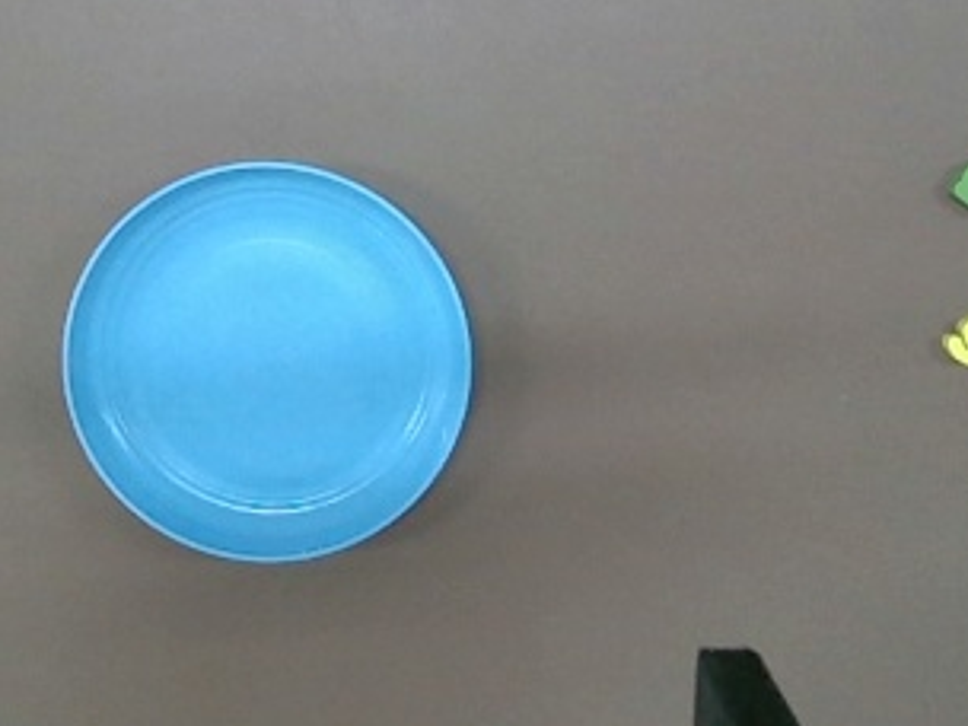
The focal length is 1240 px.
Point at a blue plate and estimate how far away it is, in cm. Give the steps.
Position in the image: (269, 364)
Edge pixels: (62, 363), (472, 363)
Size in pixels = 472 − 62 = 410 px
Real size ≈ 20.0 cm
Depth = focal length × real size ÷ size in pixels = 1240 × 20.0 ÷ 410 = 60.5 cm
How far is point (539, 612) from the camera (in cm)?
63.7
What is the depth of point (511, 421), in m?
0.627
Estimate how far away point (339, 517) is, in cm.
61.4
